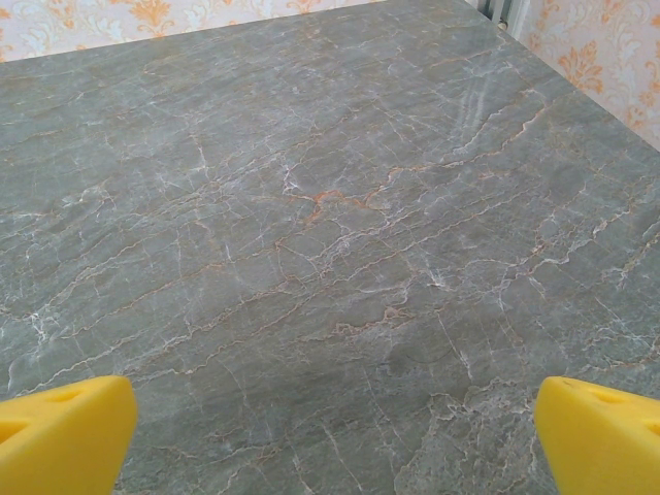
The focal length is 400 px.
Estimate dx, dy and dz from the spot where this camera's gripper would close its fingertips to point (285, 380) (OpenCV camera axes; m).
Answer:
(-0.020, 0.021, 0.072)

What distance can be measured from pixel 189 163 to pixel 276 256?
0.329 ft

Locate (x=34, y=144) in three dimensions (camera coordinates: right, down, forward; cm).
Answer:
(-20.9, -6.9, 27.9)

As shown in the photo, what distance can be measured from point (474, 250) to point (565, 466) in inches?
5.10

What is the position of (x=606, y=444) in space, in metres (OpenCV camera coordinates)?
(0.049, 0.036, 0.071)

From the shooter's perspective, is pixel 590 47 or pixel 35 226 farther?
pixel 590 47

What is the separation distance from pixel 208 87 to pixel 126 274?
18.1 centimetres

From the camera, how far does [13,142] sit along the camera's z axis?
0.281 meters

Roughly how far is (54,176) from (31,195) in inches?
0.71

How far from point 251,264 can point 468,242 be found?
112 mm

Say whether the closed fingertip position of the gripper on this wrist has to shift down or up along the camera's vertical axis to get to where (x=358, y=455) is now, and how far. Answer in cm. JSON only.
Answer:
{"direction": "down", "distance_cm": 4.2}

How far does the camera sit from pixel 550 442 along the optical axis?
3.51 inches

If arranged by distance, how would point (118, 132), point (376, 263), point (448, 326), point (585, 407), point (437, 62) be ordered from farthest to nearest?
point (437, 62), point (118, 132), point (376, 263), point (448, 326), point (585, 407)

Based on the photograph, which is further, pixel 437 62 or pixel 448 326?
pixel 437 62

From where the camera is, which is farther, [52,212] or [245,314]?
[52,212]

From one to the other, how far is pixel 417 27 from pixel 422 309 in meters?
0.298

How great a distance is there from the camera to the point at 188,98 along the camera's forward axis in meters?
0.308

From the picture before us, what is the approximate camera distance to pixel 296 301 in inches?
7.44

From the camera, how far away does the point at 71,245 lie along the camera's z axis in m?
0.217

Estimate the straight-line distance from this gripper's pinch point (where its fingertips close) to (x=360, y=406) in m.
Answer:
0.071

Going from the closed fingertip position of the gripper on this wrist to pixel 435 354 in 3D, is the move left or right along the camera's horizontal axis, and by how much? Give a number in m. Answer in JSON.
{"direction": "right", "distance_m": 0.042}

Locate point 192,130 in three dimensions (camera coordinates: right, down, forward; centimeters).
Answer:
(-9.9, -7.9, 28.0)

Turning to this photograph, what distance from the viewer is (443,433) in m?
0.150

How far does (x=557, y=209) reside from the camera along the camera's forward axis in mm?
218

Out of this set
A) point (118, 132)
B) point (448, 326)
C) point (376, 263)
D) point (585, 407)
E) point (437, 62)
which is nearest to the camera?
point (585, 407)

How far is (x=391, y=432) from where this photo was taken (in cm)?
15.1

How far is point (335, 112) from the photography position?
0.287 meters
